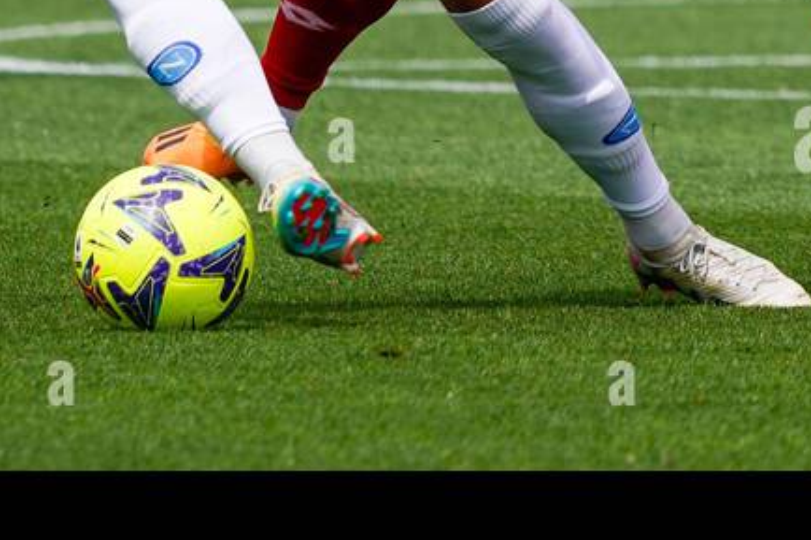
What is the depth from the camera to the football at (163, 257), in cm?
664.5
